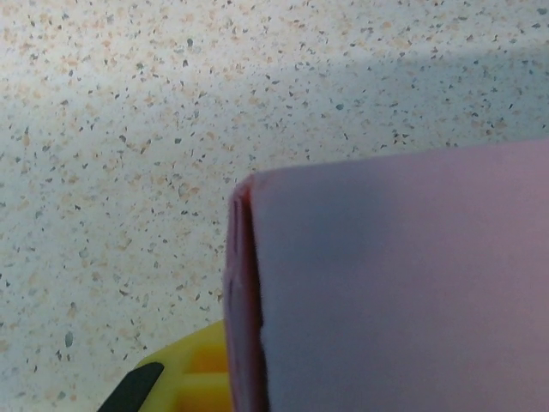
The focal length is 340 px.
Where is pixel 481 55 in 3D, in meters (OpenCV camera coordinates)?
(0.097, -0.070, 0.154)

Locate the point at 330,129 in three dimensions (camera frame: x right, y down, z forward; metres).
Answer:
(0.025, -0.034, 0.148)

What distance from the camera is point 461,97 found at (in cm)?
14.9

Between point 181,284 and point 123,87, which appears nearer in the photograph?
point 181,284

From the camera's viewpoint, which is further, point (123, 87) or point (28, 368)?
point (123, 87)

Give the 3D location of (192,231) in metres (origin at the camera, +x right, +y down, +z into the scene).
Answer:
(-0.034, 0.011, 0.139)

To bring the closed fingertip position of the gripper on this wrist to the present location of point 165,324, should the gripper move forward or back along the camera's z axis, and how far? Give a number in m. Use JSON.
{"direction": "forward", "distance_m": 0.037}

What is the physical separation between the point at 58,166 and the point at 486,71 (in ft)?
0.654

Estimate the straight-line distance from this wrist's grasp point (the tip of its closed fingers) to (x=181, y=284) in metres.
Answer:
0.056

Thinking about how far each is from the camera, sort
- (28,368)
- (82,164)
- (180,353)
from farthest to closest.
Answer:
(82,164) > (28,368) > (180,353)

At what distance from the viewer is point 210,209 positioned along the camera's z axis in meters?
0.141

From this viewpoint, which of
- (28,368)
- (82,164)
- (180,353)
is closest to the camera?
(180,353)

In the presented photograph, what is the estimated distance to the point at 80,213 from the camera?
14.3 cm

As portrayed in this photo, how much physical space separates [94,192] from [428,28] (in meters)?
0.172

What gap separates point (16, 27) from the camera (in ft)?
0.554

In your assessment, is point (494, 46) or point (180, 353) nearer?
point (180, 353)

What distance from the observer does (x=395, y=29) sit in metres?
0.159

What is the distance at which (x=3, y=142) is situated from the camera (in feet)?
0.502

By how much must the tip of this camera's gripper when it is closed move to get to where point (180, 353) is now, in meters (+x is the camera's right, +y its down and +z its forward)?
(-0.020, -0.005, -0.027)

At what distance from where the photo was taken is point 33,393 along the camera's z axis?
0.412 ft

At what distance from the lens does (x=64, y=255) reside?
0.139 meters

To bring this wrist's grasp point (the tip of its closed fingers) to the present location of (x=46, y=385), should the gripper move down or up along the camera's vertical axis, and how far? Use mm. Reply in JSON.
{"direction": "down", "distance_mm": 35}

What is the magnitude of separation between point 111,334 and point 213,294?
0.139 ft

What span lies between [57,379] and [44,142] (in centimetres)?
10.1

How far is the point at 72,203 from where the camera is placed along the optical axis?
14.4 centimetres

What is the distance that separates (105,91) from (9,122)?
0.154 ft

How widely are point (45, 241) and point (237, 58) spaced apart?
0.388 feet
